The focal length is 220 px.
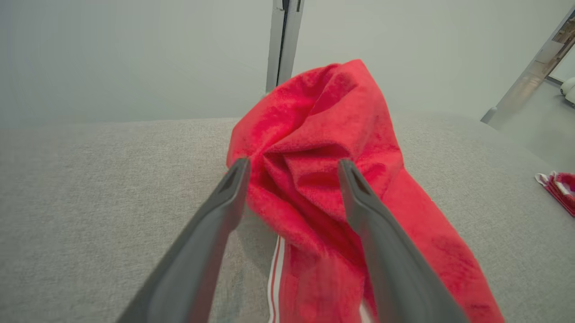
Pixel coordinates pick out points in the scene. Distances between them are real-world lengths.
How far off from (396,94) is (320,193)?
0.816 meters

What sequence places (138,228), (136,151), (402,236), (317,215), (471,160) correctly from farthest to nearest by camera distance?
(471,160)
(136,151)
(138,228)
(317,215)
(402,236)

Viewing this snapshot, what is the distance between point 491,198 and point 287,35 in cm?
55.9

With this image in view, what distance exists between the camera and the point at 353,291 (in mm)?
117

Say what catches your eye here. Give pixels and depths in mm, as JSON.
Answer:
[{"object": "pale wall", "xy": [134, 53], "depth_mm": 513}]

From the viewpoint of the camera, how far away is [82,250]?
159 millimetres

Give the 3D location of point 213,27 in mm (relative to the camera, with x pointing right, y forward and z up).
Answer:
(-178, 525, 308)

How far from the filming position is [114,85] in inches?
21.48

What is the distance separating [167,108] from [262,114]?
0.575 m

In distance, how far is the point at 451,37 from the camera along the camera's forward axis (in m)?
0.691

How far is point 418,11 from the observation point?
62.0cm

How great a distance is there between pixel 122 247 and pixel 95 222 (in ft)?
0.122

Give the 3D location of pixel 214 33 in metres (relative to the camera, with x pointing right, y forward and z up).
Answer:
(-0.179, 0.534, 0.296)

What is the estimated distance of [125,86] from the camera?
0.556m

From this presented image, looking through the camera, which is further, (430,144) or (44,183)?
(430,144)

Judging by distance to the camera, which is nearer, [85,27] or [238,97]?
[85,27]

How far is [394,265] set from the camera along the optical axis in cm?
6.0

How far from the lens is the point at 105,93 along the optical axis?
0.551 meters
